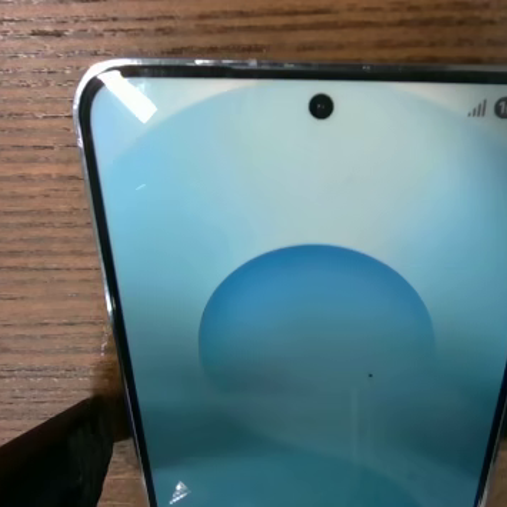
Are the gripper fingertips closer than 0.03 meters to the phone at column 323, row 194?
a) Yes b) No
b)
